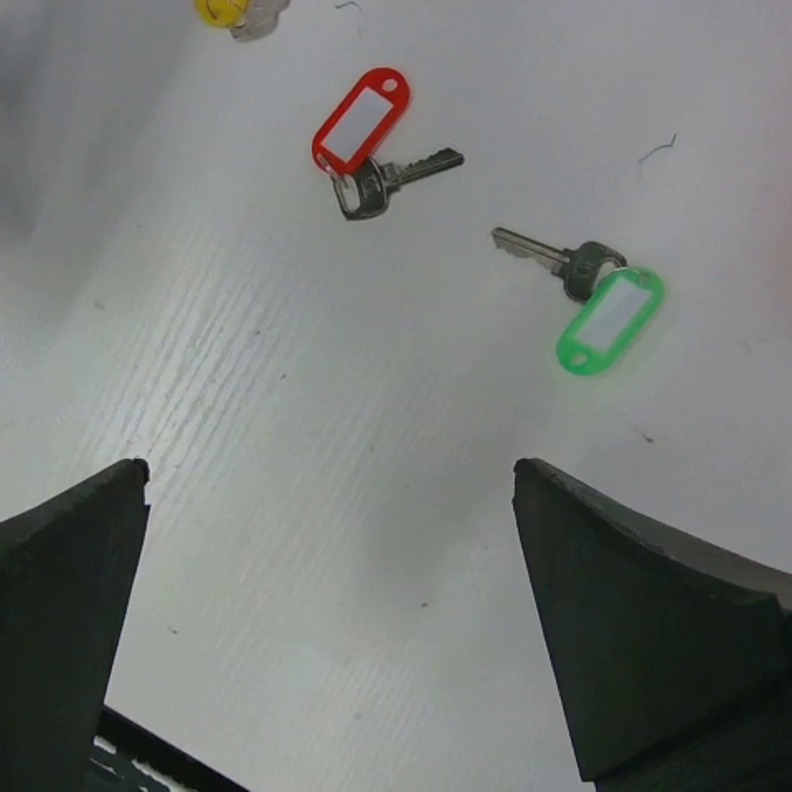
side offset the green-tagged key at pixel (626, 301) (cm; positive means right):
+10.9
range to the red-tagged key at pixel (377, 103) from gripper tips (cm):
17.2
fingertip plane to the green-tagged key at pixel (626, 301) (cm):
9.6
